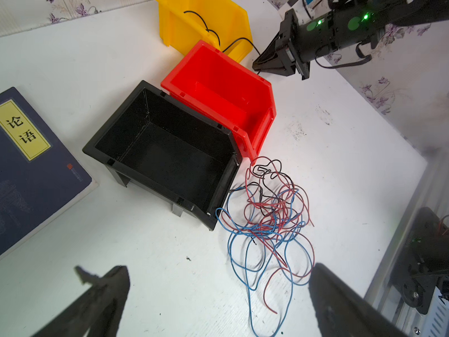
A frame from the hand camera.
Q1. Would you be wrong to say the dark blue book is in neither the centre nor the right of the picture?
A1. no

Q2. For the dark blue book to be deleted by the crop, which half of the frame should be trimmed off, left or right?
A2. left

